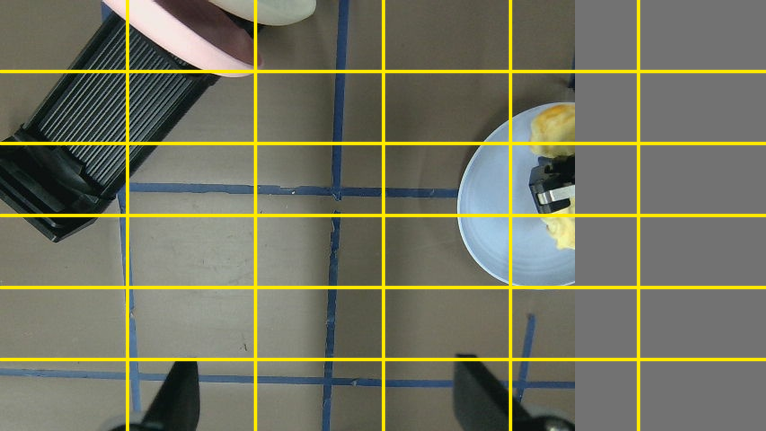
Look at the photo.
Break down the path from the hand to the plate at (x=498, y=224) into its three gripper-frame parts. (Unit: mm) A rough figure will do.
Right 217 millimeters, up 14 millimeters, forward 309 millimeters
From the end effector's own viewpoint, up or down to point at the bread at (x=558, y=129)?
Up
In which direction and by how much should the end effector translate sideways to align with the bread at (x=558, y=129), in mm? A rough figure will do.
Right 238 millimeters
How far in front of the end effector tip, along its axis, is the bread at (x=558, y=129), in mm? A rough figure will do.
Around 247 millimeters
